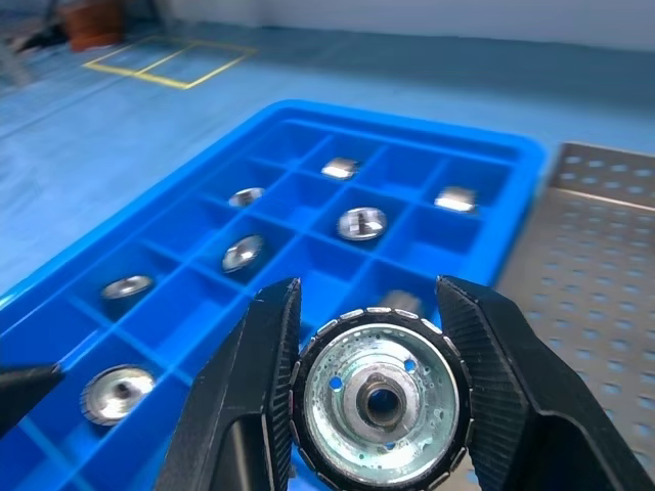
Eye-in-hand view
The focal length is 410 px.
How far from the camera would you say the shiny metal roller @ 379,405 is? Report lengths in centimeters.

7.5

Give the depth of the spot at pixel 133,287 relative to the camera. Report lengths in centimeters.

27.7

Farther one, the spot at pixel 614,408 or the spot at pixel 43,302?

spot at pixel 43,302

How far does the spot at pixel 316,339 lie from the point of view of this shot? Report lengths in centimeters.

8.0

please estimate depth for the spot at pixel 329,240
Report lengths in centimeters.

26.9

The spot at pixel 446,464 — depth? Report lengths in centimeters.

7.1

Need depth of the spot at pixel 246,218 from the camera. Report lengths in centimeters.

30.4

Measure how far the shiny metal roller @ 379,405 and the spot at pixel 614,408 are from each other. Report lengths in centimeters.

21.1

